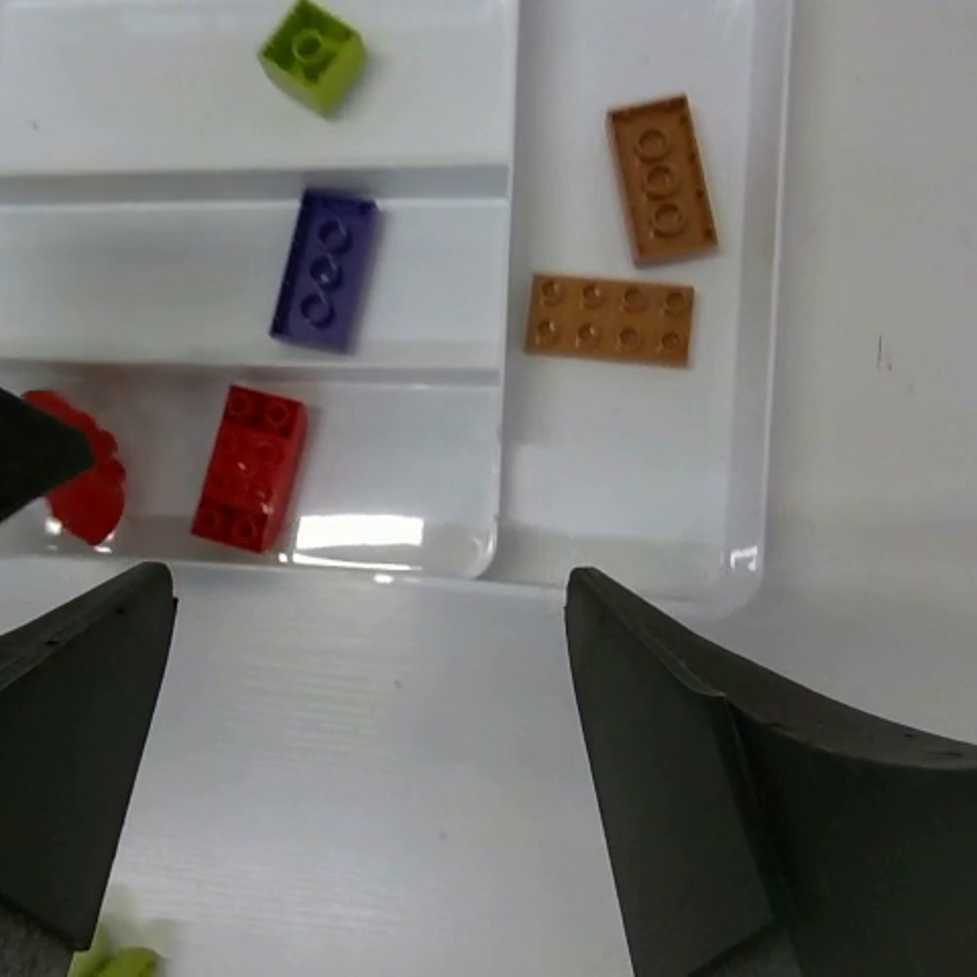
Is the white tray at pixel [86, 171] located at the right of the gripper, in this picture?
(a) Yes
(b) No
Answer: b
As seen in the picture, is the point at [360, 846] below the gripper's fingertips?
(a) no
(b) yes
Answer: b
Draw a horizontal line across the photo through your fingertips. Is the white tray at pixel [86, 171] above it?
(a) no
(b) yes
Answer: b
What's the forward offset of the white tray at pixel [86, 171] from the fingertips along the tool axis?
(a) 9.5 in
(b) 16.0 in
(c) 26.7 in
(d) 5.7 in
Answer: a
